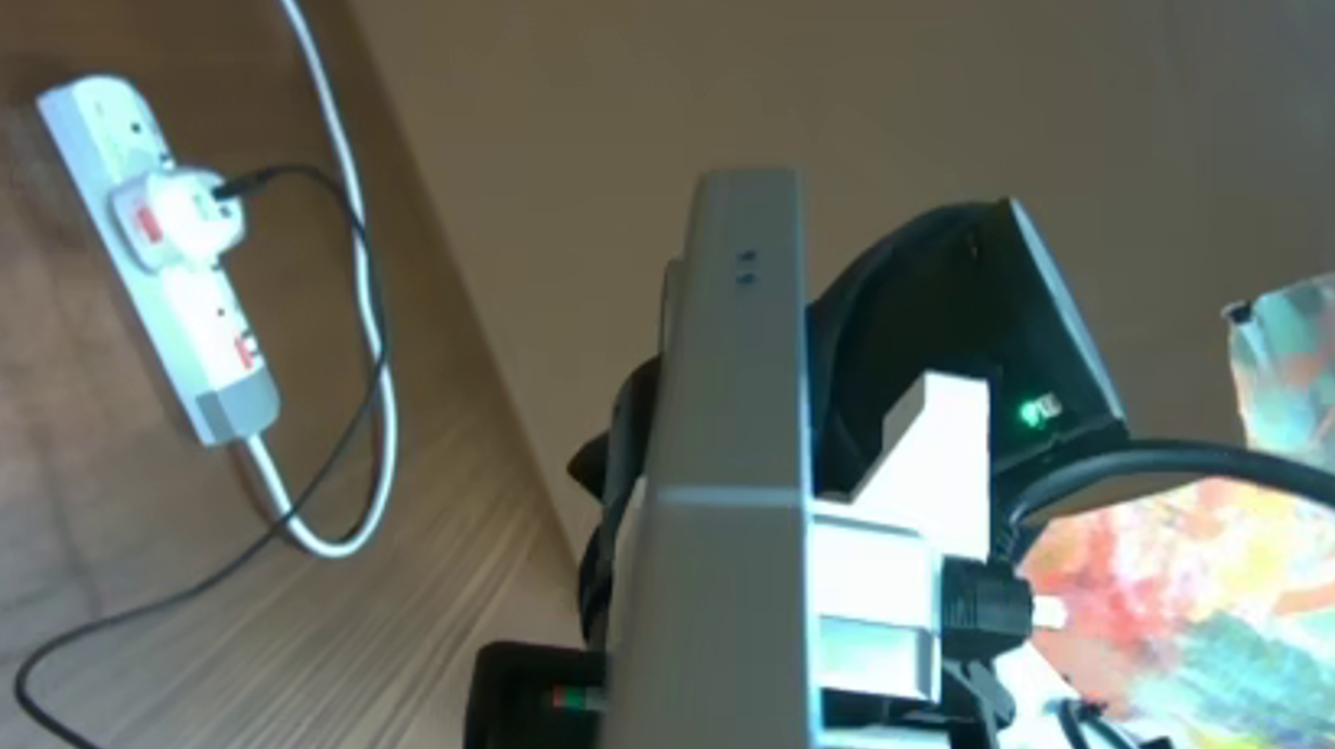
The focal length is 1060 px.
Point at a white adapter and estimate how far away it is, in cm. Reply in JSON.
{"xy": [167, 226], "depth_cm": 54.1}
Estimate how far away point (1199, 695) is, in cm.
278.4
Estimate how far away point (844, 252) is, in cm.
94.1
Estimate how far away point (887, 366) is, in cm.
23.1
